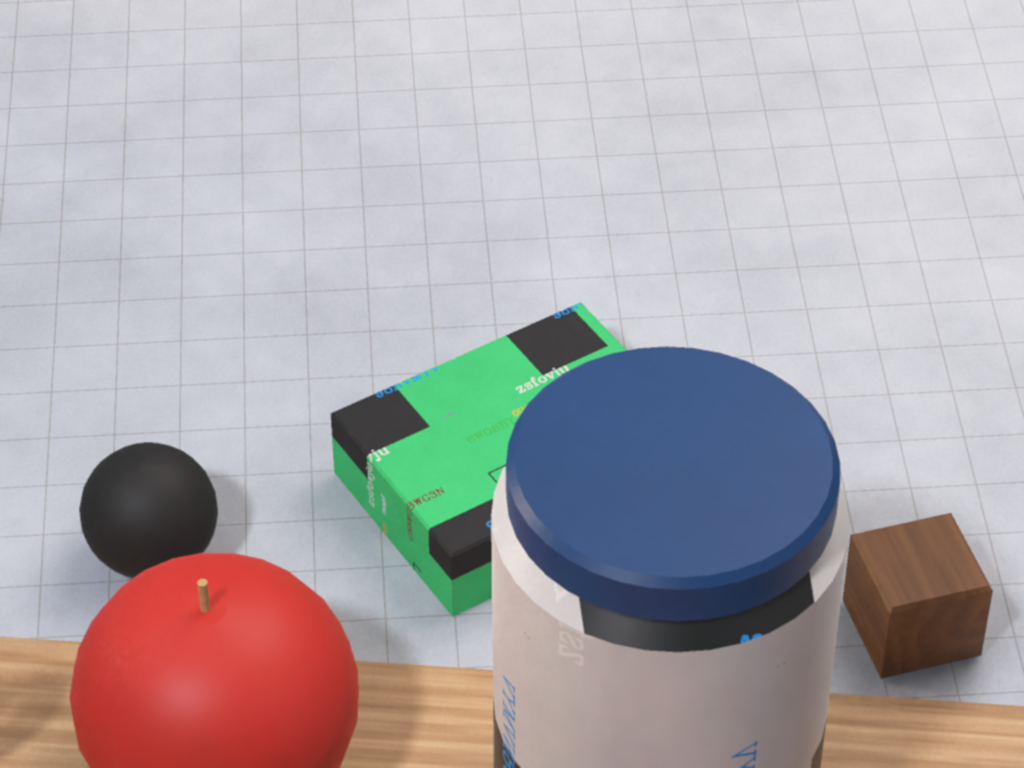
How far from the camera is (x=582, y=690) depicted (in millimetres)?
684

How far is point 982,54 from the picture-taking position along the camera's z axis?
101.7 cm

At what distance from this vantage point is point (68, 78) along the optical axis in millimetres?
1008

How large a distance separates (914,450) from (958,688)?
0.093m

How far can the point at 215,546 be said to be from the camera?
0.854 metres

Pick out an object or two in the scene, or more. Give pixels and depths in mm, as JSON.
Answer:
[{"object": "ball", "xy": [147, 507], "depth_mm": 817}]

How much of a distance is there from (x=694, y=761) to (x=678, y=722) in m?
0.016

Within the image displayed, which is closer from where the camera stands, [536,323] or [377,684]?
[377,684]

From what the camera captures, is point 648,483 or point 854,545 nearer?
point 648,483

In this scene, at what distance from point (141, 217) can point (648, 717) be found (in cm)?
34.2

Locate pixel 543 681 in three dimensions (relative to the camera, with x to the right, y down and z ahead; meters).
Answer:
(0.008, 0.071, 0.693)

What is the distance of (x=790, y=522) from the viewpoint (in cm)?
66.7

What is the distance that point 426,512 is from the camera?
826 mm

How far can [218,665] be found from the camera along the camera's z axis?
733mm

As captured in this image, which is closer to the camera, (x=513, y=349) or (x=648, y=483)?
(x=648, y=483)

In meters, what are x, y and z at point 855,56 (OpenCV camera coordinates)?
(0.121, -0.115, 1.017)

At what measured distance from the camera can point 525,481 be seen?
2.217 ft

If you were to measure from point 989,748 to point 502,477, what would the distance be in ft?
0.598
